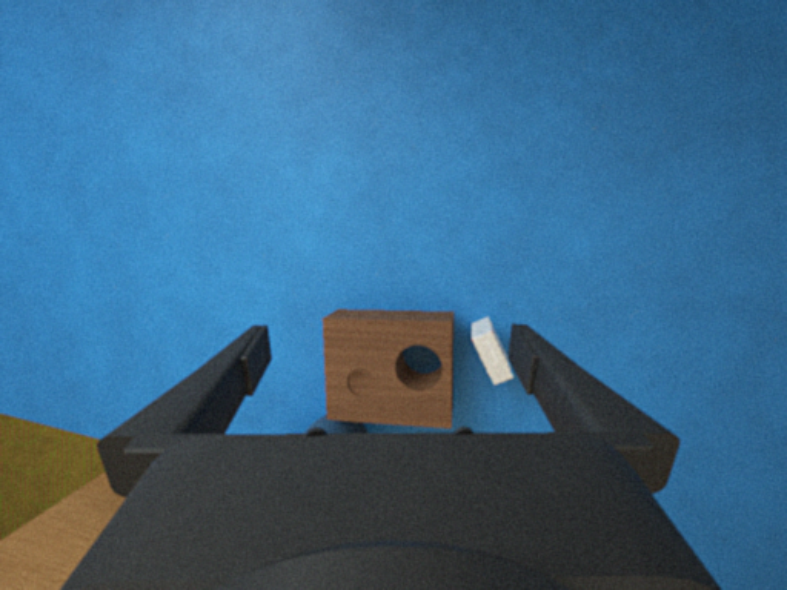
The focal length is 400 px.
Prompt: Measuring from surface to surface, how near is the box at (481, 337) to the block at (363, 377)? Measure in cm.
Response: 1.6

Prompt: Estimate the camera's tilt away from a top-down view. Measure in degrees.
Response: 14

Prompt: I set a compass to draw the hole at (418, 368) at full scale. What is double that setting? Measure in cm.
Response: 4.1

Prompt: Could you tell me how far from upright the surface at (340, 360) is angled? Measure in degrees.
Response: 90

